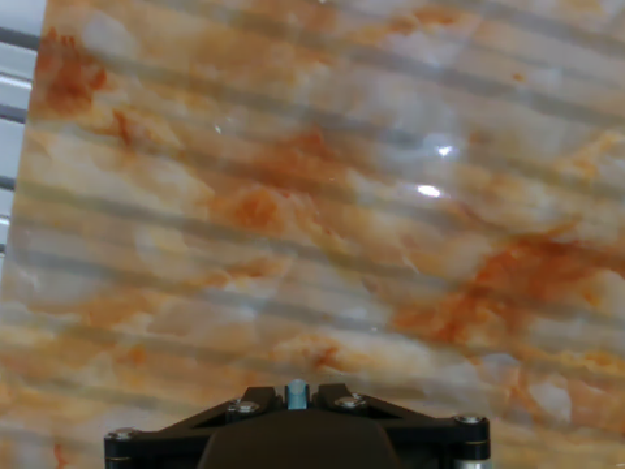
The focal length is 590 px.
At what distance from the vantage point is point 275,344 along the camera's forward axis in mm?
373

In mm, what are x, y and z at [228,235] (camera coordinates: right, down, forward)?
(-50, 0, 352)

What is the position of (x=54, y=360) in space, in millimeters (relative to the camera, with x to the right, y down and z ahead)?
(-160, 78, 362)

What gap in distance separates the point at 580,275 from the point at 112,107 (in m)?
0.303

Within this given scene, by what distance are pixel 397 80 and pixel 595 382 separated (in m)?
0.245

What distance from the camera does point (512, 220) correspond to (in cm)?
36.7

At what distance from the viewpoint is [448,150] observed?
35.1cm

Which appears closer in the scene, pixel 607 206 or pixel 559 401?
pixel 607 206

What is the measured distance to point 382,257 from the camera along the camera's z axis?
14.36 inches

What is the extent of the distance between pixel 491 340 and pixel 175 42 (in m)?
0.267

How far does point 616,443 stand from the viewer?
1.362ft

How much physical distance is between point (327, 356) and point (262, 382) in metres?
0.045

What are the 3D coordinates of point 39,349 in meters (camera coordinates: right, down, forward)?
(-0.168, 0.071, 0.359)

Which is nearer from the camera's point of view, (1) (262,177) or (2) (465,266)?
(1) (262,177)

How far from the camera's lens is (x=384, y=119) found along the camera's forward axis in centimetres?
34.3

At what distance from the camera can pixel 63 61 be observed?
1.043ft

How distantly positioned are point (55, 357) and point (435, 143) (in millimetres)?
266

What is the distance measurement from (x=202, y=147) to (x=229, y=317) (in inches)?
4.17

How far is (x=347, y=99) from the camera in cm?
33.8

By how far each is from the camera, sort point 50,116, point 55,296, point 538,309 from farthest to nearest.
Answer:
point 538,309, point 55,296, point 50,116

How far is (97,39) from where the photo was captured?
31.6 centimetres

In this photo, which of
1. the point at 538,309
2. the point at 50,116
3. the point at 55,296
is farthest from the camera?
the point at 538,309

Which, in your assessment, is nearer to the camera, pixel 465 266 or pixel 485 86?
pixel 485 86
